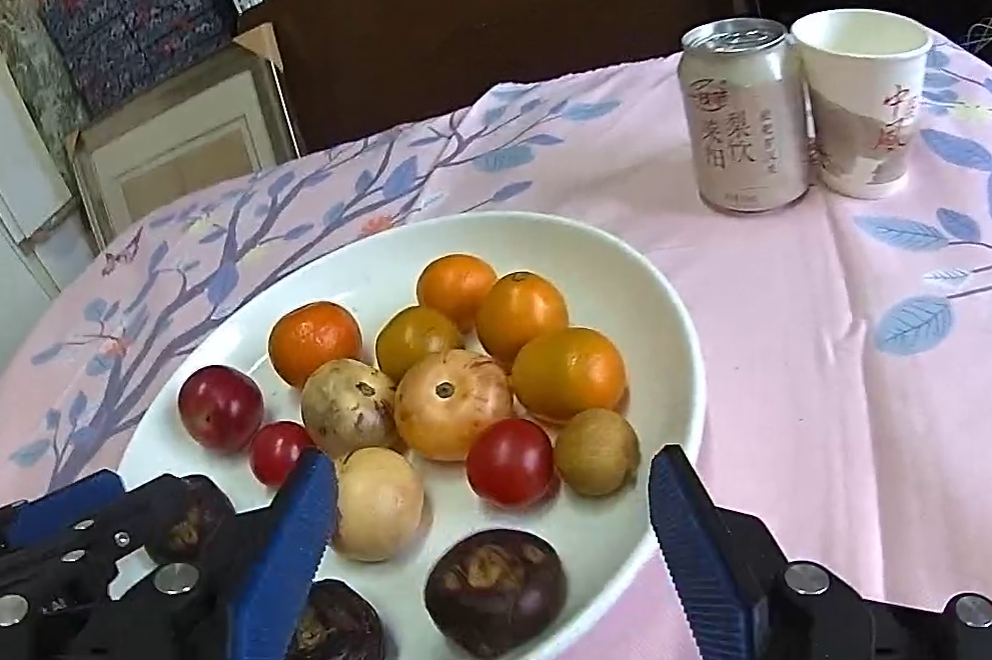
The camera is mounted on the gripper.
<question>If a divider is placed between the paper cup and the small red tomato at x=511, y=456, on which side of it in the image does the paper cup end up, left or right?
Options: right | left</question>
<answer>right</answer>
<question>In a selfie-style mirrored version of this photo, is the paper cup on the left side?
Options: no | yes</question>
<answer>yes</answer>
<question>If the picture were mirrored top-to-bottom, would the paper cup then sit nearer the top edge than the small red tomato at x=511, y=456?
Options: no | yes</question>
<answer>no</answer>
